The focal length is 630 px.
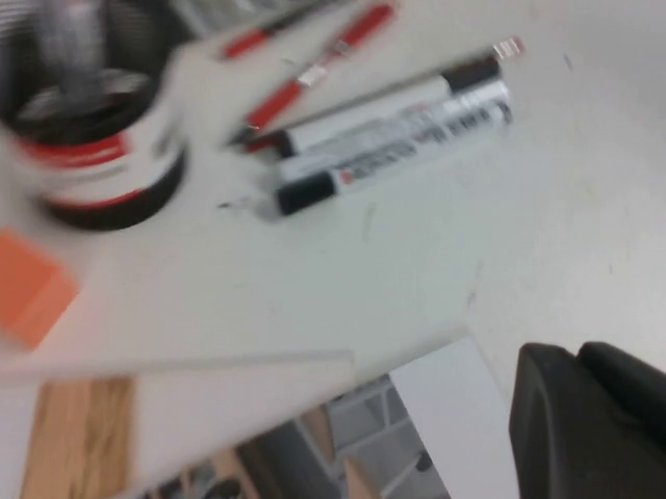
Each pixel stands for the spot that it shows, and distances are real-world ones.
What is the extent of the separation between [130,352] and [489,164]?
21.4cm

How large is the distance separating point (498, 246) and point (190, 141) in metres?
0.176

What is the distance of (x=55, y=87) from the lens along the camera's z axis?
25.7cm

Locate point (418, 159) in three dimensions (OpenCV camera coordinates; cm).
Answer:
(5.1, -5.4, 34.8)

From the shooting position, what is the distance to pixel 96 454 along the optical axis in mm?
283

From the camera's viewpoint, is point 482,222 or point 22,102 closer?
point 22,102

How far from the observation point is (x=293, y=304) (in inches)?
12.33

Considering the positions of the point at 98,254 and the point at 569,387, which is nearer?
the point at 569,387

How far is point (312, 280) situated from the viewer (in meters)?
0.318

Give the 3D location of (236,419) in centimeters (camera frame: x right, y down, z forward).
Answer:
(-4.1, 7.5, 29.1)

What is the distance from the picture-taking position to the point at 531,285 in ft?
1.066

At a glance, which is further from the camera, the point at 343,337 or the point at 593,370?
the point at 343,337

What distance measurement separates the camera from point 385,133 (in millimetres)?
346

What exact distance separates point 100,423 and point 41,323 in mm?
55

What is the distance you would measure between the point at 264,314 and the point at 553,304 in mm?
146

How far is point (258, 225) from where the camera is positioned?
329mm

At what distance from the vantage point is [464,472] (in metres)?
0.283

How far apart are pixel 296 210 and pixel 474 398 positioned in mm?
129

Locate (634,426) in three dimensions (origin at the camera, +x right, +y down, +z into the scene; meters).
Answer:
(0.039, 0.021, 0.081)

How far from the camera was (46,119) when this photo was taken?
0.256 metres

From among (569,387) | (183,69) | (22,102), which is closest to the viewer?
(569,387)

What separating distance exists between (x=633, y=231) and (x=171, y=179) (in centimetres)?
24.4

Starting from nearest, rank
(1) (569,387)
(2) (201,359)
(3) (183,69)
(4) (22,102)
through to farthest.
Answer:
(1) (569,387)
(4) (22,102)
(2) (201,359)
(3) (183,69)
